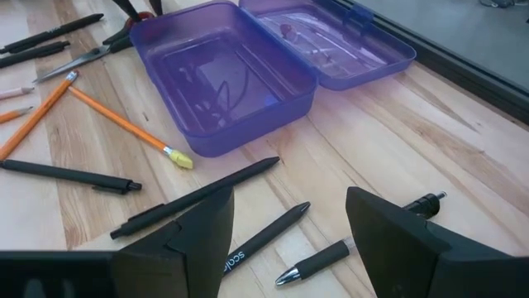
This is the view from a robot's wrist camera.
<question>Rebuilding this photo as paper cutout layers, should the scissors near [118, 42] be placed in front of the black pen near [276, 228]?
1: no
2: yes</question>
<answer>1</answer>
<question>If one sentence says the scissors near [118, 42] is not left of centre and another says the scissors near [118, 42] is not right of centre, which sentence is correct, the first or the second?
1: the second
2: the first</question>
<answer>1</answer>
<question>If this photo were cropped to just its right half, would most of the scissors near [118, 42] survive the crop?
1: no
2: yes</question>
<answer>1</answer>
